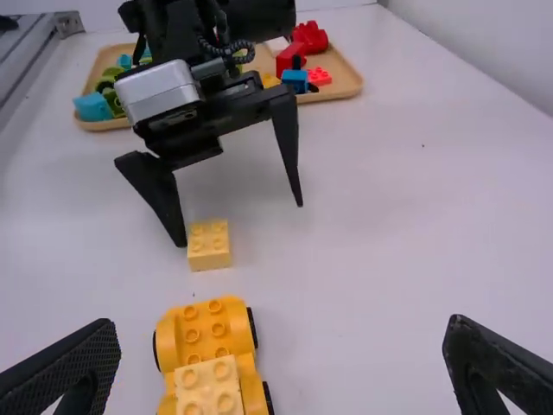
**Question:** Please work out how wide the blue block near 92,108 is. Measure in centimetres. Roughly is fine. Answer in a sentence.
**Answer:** The estimated width of the blue block near 92,108 is 4 cm.

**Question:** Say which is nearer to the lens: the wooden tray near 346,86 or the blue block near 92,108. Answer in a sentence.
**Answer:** Depth-wise, of the wooden tray near 346,86 and the blue block near 92,108, the nearer is the blue block.

